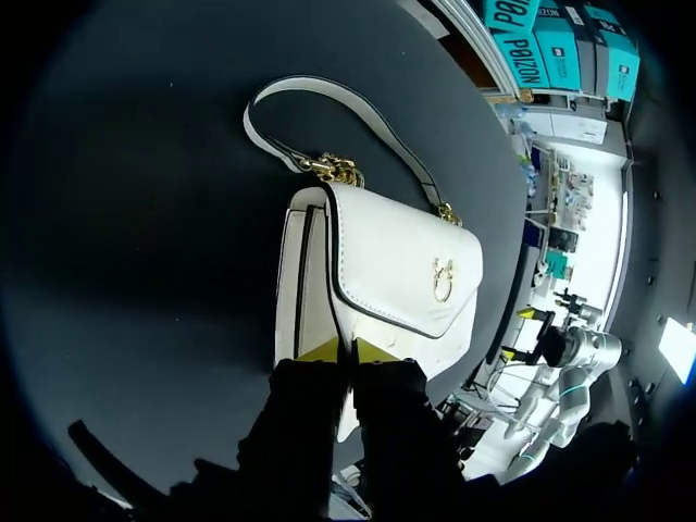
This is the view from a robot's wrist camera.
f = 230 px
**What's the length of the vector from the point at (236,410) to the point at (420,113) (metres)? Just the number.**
0.316

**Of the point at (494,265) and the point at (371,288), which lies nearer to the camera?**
point at (371,288)

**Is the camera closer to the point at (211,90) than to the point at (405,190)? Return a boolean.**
true

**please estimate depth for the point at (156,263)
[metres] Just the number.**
0.092

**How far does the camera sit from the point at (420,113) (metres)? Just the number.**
0.189

